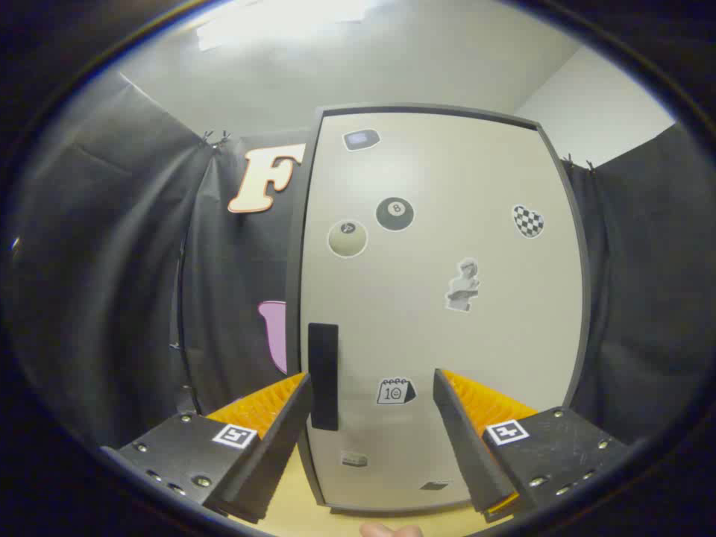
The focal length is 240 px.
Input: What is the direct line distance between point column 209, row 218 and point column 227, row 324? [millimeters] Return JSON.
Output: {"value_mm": 405}
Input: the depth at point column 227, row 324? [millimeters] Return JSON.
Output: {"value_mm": 636}
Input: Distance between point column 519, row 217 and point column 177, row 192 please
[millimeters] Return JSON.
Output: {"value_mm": 924}
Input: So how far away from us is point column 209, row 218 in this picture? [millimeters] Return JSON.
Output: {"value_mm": 706}
